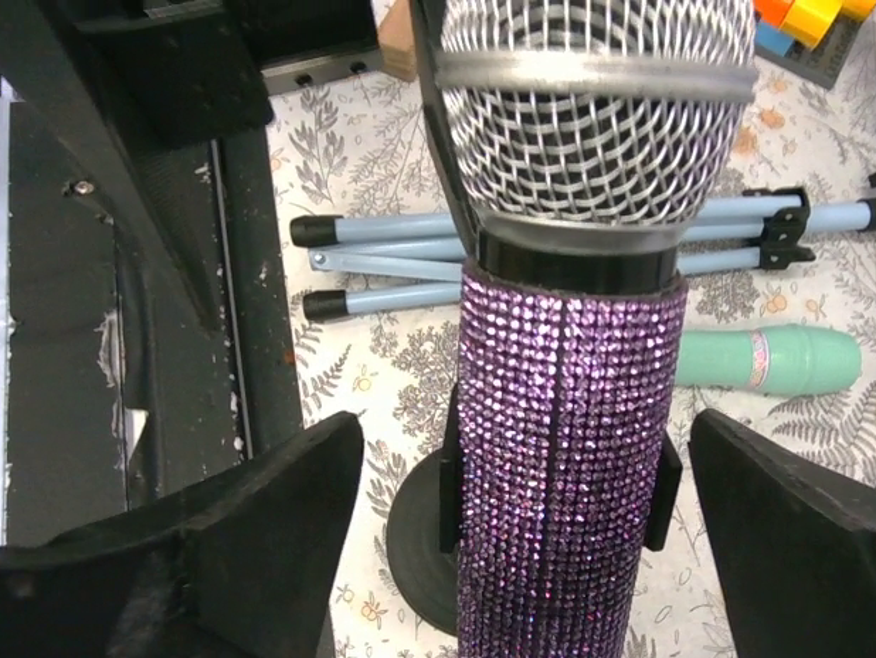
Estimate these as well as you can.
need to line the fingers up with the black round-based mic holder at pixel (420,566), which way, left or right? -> left
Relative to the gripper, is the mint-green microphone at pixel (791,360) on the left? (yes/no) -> no
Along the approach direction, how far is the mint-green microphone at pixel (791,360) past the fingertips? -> 0.147 m
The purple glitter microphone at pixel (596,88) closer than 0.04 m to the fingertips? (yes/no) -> no
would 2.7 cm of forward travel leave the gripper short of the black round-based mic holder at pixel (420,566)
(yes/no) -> yes
